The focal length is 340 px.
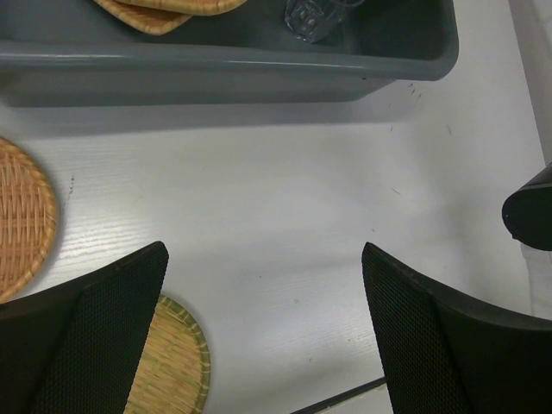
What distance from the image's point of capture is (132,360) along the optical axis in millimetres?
114

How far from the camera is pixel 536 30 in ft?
2.11

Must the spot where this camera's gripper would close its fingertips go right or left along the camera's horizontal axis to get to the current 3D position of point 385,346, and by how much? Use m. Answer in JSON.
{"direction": "right", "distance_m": 0.043}

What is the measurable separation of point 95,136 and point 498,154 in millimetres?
627

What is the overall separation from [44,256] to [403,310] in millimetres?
330

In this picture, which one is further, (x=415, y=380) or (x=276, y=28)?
(x=276, y=28)

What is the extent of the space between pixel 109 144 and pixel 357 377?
41.2cm

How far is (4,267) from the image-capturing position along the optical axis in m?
0.30

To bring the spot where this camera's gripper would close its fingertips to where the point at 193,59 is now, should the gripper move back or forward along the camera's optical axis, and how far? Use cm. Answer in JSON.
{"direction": "forward", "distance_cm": 11.0}

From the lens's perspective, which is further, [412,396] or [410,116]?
[410,116]

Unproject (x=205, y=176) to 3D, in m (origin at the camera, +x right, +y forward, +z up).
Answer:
(-0.082, 0.397, 0.040)

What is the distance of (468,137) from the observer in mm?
568

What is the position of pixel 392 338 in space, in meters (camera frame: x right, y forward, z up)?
(0.037, 0.107, -0.041)

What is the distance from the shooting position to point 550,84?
2.087 ft

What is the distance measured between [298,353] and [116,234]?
0.830 feet

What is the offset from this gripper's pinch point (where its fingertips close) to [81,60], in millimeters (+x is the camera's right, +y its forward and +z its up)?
(-128, 82, 120)

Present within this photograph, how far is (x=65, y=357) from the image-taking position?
78 mm

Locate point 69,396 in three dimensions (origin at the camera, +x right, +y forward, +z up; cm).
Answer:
(-5.0, 8.1, -4.5)

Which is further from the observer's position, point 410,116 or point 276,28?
point 410,116

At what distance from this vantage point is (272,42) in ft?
1.47

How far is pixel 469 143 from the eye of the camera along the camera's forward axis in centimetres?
56.7

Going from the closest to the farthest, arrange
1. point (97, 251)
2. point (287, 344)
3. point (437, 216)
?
point (97, 251) → point (287, 344) → point (437, 216)

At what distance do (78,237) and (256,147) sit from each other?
22.1 cm

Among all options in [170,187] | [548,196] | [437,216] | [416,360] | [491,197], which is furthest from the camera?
[491,197]

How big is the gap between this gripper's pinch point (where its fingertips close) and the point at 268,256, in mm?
266

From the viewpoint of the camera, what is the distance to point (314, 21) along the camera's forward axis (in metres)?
0.44

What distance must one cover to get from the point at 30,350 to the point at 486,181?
2.130ft
